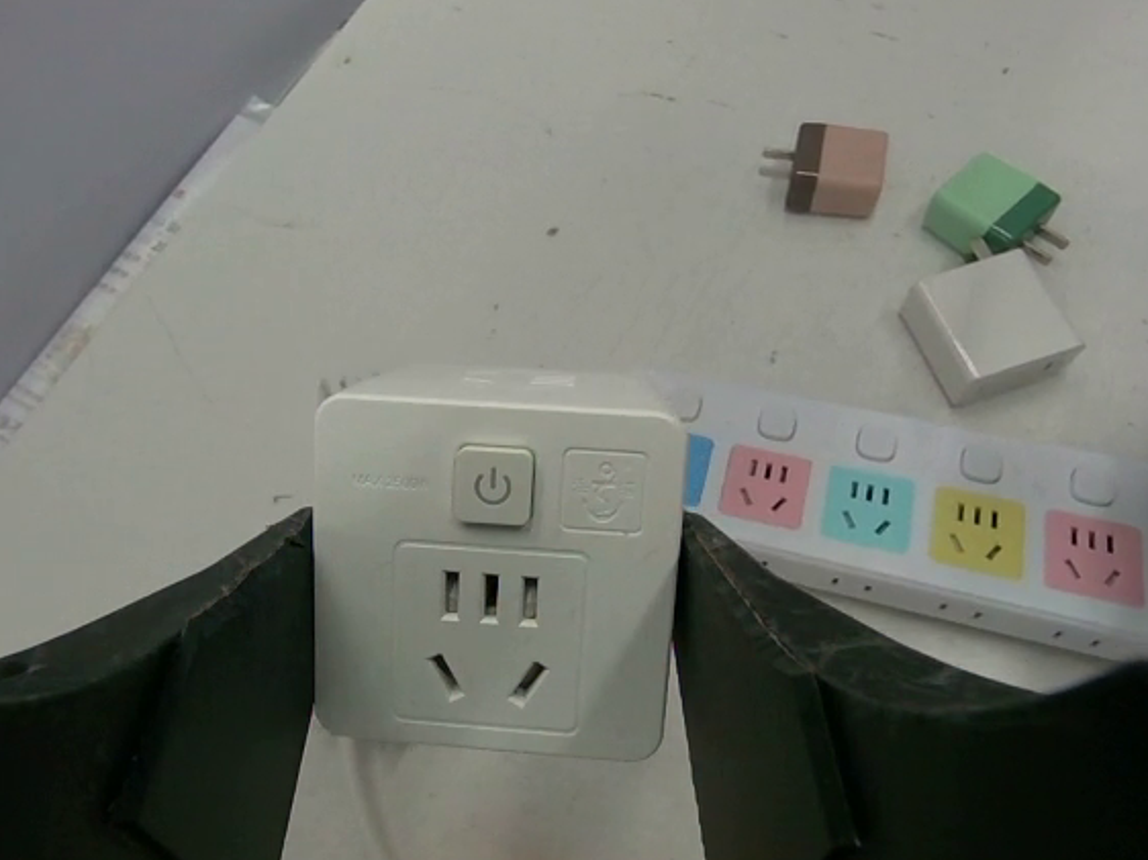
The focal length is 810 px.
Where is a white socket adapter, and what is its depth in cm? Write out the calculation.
Location: (499, 505)
Opposite edges: (314, 549), (675, 570)
Span in the image = √((675 - 314)² + (570 - 549)²) = 362 px
Physical span ≈ 5.8 cm
Depth = focal length × physical span / span in the image = 810 × 5.8 / 362 = 13.0 cm
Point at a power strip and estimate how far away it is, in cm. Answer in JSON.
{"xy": [1059, 546], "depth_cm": 31.4}
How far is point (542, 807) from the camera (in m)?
0.34
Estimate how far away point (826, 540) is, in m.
0.33
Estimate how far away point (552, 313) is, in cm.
42.9
